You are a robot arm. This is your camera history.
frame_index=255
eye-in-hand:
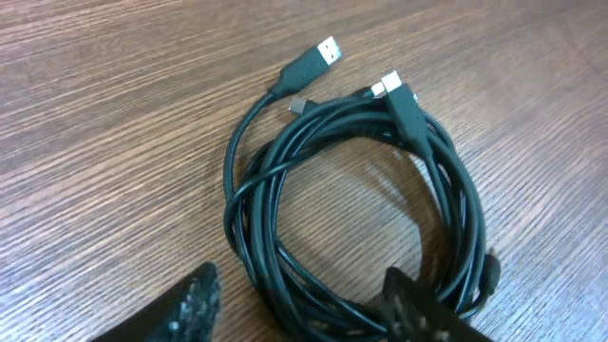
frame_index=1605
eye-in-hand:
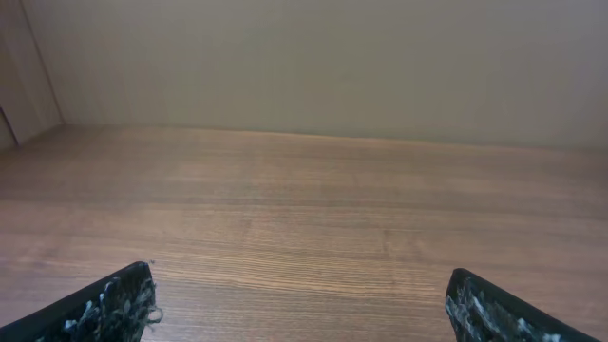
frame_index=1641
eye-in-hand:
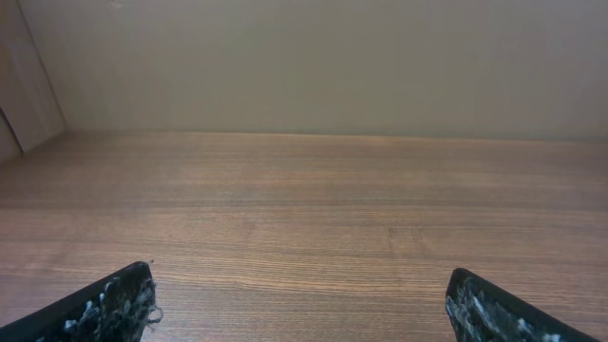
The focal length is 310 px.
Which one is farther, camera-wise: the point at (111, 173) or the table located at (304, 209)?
the point at (111, 173)
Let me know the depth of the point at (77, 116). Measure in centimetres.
around 65.5 cm
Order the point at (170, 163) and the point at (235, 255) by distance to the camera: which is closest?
the point at (235, 255)
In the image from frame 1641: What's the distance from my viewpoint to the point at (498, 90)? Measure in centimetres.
around 57.6 cm
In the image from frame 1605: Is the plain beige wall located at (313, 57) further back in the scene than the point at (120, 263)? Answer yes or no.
yes
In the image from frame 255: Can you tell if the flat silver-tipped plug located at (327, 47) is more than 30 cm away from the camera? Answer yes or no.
no
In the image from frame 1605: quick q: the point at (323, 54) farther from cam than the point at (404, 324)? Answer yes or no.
yes
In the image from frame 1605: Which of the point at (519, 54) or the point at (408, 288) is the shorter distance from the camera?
the point at (408, 288)
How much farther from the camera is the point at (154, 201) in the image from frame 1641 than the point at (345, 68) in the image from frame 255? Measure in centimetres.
24.9 cm
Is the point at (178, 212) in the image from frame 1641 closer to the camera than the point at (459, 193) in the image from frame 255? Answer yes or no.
no
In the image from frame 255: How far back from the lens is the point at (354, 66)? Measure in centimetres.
around 18.0 cm
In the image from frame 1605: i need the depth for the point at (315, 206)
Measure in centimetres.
around 41.7 cm
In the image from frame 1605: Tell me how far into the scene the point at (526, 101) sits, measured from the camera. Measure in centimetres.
around 58.0 cm
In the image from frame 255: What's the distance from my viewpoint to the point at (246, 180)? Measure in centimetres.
around 12.0 cm
